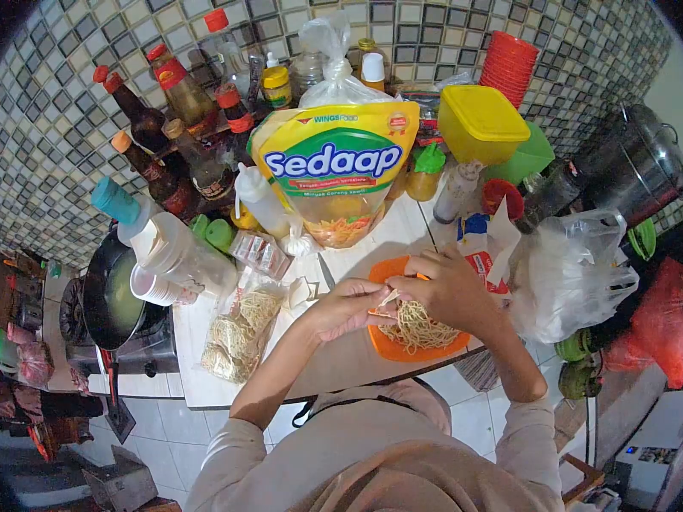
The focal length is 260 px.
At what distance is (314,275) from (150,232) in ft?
0.985

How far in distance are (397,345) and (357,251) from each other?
19.1 centimetres

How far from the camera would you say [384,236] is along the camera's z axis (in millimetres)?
506

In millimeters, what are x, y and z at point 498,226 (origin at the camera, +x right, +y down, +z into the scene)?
(262, -51, 381)

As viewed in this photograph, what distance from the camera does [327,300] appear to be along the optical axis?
31.1 centimetres

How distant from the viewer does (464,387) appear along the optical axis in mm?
1129

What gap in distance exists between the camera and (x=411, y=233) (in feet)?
1.662

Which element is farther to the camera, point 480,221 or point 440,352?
point 480,221

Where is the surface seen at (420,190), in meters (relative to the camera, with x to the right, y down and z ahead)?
(0.161, -0.134, 0.508)

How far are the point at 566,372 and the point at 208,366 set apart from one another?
1831mm

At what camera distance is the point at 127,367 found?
0.527m

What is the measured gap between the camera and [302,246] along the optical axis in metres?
0.479

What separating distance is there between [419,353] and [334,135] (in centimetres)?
34.4

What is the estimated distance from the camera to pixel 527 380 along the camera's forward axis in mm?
252

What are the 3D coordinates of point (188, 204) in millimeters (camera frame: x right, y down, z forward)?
(-293, -100, 435)

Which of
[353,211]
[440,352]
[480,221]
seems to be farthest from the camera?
[353,211]

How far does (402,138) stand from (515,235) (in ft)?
0.773

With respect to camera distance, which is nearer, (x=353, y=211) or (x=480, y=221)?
(x=480, y=221)

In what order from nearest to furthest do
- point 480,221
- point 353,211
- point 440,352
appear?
1. point 440,352
2. point 480,221
3. point 353,211

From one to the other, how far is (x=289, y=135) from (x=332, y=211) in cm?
26.9

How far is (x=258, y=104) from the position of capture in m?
0.356

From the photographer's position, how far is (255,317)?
41.8 cm
